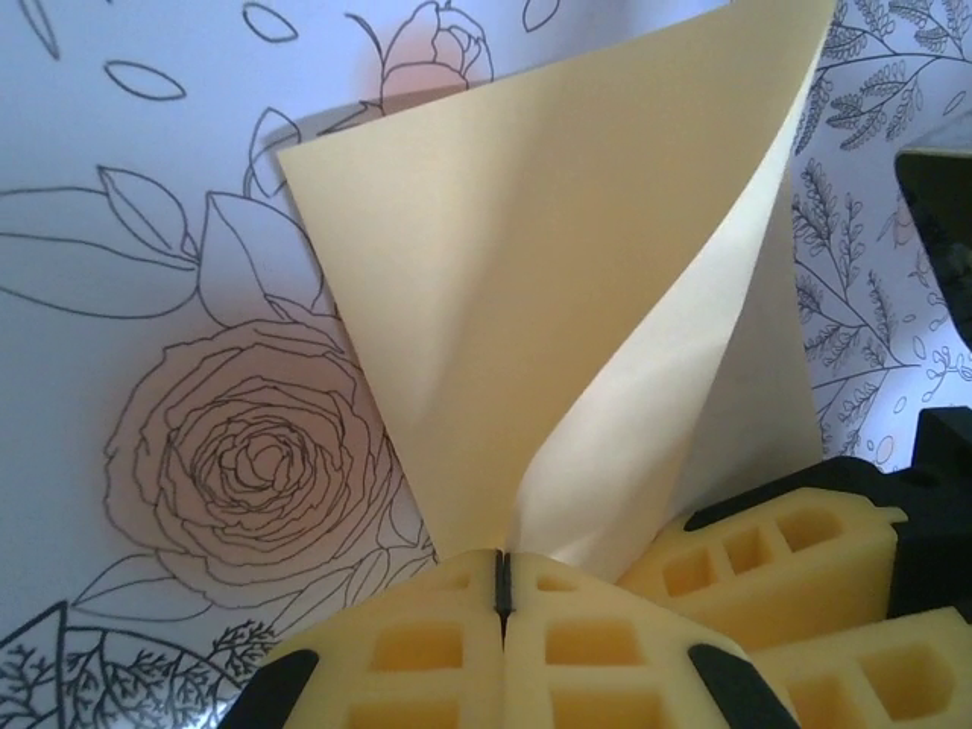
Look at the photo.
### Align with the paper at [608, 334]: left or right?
Hmm, right.

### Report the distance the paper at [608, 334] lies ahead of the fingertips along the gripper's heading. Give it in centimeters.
1.9 cm or so.

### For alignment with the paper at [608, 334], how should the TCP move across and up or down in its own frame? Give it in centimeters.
Go 1.7 cm to the right and 3.5 cm up.

